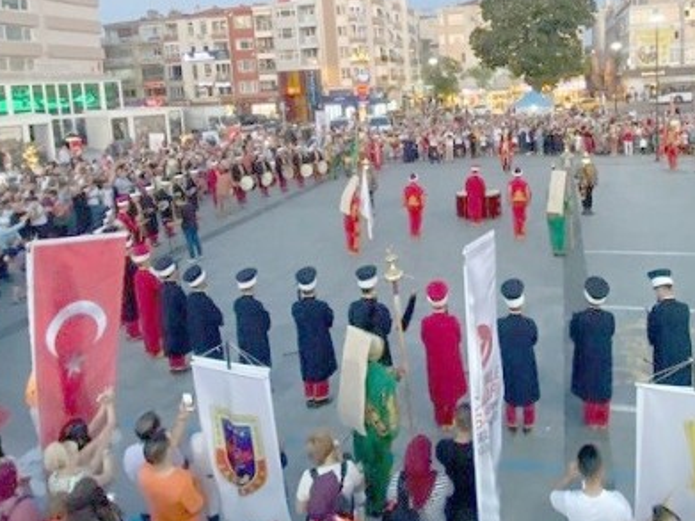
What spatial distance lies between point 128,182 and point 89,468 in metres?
14.9

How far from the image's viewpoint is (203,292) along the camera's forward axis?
30.6 ft

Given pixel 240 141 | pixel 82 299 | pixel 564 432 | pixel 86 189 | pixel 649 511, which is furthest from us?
pixel 240 141

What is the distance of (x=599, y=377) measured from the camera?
7.34 meters

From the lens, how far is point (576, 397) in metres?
8.07

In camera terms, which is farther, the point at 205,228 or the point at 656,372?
the point at 205,228

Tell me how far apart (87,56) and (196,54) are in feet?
27.9

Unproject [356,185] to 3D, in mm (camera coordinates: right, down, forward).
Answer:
(181, -1377, 15201)

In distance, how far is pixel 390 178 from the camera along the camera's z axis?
89.8 feet

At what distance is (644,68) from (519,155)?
48855 mm

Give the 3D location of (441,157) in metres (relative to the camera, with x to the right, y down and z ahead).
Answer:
(3.66, -4.00, 31.57)

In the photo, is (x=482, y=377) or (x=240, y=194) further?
(x=240, y=194)

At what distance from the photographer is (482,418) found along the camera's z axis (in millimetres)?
4900

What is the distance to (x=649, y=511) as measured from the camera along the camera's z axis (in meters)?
4.54

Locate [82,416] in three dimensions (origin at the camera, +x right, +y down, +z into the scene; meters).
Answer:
(-1.85, 1.10, 6.13)

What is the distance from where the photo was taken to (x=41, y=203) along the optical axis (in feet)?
54.4

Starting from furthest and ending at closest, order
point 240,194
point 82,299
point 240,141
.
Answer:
point 240,141
point 240,194
point 82,299

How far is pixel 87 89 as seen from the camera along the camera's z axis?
175 feet

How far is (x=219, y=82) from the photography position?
81446 millimetres

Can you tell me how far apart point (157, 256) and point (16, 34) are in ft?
163

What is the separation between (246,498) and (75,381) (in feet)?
5.46

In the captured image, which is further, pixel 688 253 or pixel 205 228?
pixel 205 228

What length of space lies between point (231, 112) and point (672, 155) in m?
49.3
